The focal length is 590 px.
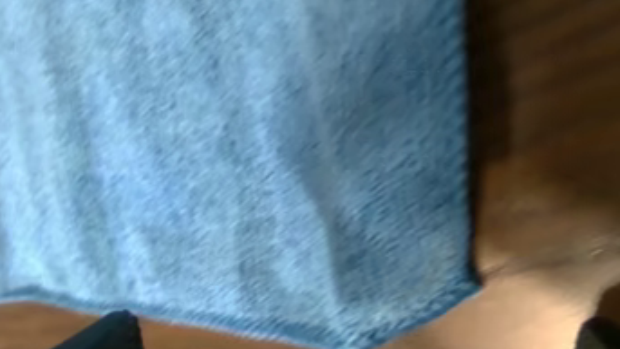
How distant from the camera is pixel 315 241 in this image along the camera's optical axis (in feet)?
0.400

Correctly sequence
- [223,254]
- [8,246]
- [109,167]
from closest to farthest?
[223,254]
[109,167]
[8,246]

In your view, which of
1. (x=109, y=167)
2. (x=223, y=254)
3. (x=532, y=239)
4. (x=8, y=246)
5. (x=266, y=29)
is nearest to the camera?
(x=532, y=239)

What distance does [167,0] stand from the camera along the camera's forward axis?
138 mm

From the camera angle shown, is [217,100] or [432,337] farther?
[217,100]

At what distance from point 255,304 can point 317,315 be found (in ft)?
0.065

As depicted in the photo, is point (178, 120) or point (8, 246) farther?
point (8, 246)

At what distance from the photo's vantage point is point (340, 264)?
0.119 meters

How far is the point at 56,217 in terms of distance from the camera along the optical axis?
0.199 metres

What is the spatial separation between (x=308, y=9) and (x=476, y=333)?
6.8cm

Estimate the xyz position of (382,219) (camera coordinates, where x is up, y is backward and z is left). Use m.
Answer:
(-0.008, -0.111, -0.014)

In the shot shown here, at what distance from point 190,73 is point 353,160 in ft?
0.162

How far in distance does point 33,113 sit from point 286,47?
115mm

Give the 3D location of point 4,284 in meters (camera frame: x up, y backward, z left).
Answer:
(-0.042, -0.234, 0.116)

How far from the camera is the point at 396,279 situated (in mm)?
112

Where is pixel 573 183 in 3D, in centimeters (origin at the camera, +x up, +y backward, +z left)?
(-0.1, -8.9, -4.1)

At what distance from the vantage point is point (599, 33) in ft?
0.269

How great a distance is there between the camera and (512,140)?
0.094 meters

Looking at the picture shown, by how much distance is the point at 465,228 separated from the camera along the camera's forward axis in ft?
0.335

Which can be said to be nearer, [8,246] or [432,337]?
[432,337]

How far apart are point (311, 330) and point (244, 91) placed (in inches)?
2.11

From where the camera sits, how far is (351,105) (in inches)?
4.30

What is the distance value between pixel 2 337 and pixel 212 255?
16.7 cm
